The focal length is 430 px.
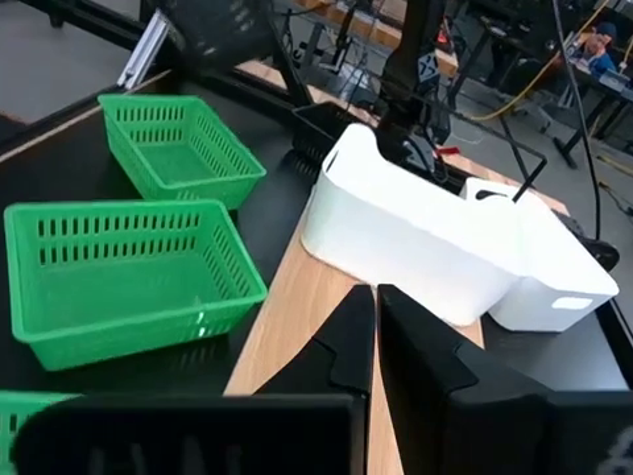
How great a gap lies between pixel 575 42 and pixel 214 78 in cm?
448.9

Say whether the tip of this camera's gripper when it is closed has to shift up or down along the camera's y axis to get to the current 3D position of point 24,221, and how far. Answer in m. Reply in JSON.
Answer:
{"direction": "up", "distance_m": 0.030}

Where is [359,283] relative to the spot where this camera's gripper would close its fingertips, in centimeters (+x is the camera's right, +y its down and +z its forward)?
(2.2, 2.2, 28.0)

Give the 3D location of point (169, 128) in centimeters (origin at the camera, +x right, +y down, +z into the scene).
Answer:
(-17.4, -13.0, 52.5)

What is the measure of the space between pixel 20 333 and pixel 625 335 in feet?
2.097

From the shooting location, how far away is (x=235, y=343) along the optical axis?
13.70 inches

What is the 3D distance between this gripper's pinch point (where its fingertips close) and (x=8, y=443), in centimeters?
22.9

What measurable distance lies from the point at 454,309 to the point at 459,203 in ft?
0.416

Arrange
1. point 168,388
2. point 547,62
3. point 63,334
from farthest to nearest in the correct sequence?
point 547,62 > point 168,388 > point 63,334

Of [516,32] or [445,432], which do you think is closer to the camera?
[445,432]

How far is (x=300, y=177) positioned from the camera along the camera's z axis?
0.580 metres

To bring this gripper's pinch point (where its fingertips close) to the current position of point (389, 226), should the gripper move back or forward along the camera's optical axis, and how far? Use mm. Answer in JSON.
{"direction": "forward", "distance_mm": 236}

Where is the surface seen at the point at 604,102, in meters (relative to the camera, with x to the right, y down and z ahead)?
(2.967, -1.392, 4.233)

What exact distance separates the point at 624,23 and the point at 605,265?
4.439m

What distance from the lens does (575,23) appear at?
3.756m

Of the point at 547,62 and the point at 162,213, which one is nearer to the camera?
the point at 162,213

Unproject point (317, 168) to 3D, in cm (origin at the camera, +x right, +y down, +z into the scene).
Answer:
(0.2, -9.8, 61.3)

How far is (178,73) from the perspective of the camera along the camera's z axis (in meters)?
0.692

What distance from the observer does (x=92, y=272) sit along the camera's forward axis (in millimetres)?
353

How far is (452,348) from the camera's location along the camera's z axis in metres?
0.071

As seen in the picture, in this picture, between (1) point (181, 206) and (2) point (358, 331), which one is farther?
(1) point (181, 206)

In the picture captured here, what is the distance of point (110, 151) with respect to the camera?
0.485 meters

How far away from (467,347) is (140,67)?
0.663 meters

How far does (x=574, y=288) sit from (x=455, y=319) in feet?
0.573

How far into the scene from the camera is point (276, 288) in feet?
1.148

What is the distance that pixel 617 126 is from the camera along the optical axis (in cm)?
426.2

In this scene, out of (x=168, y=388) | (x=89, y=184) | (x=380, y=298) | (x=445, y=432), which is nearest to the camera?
(x=445, y=432)
